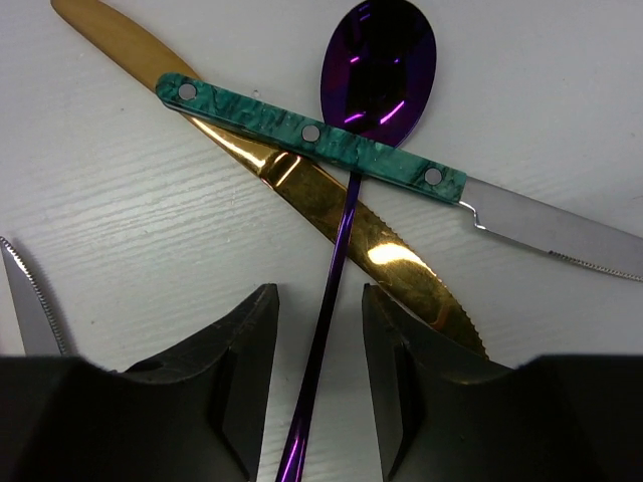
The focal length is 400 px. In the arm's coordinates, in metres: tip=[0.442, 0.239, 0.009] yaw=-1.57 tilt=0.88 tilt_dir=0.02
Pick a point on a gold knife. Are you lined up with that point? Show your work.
Gold knife: pixel (297, 180)
Where the gripper would land, going straight down: (318, 294)
Error right in the image ≈ -0.008 m
Error up in the image ≈ 0.043 m
Image right, in the arm's axes = (cos(yaw), sin(yaw)) = (cos(-1.57), sin(-1.57)) = (0.001, -1.000)
Image up, in the arm's axes = (-sin(yaw), cos(yaw)) = (1.000, 0.001)
Move = error right * image right + error up * image up = -0.008 * (0.001, -1.000) + 0.043 * (1.000, 0.001) = (0.043, 0.008) m
Target = tip + move = (0.442, 0.239) + (0.043, 0.008) = (0.485, 0.247) m
Length of the move = sqrt(0.043^2 + 0.008^2) = 0.044 m
Lined up (within 0.02 m)? 0.044 >= 0.02, so no
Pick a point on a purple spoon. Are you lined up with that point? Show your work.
Purple spoon: pixel (378, 72)
Where the gripper would land, going straight down: (318, 294)
Error right in the image ≈ 0.021 m
Error up in the image ≈ 0.079 m
Image right, in the arm's axes = (cos(yaw), sin(yaw)) = (cos(-1.57), sin(-1.57)) = (0.001, -1.000)
Image up, in the arm's axes = (-sin(yaw), cos(yaw)) = (1.000, 0.001)
Move = error right * image right + error up * image up = 0.021 * (0.001, -1.000) + 0.079 * (1.000, 0.001) = (0.079, -0.021) m
Target = tip + move = (0.442, 0.239) + (0.079, -0.021) = (0.521, 0.218) m
Length of the move = sqrt(0.079^2 + (-0.021)^2) = 0.082 m
Lined up (within 0.02 m)? 0.082 >= 0.02, so no
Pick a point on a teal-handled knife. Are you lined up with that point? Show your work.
Teal-handled knife: pixel (537, 225)
Where the gripper would land, going straight down: (318, 294)
Error right in the image ≈ 0.081 m
Error up in the image ≈ 0.026 m
Image right, in the arm's axes = (cos(yaw), sin(yaw)) = (cos(-1.57), sin(-1.57)) = (0.001, -1.000)
Image up, in the arm's axes = (-sin(yaw), cos(yaw)) = (1.000, 0.001)
Move = error right * image right + error up * image up = 0.081 * (0.001, -1.000) + 0.026 * (1.000, 0.001) = (0.026, -0.081) m
Target = tip + move = (0.442, 0.239) + (0.026, -0.081) = (0.468, 0.158) m
Length of the move = sqrt(0.026^2 + (-0.081)^2) = 0.085 m
Lined up (within 0.02 m)? 0.085 >= 0.02, so no
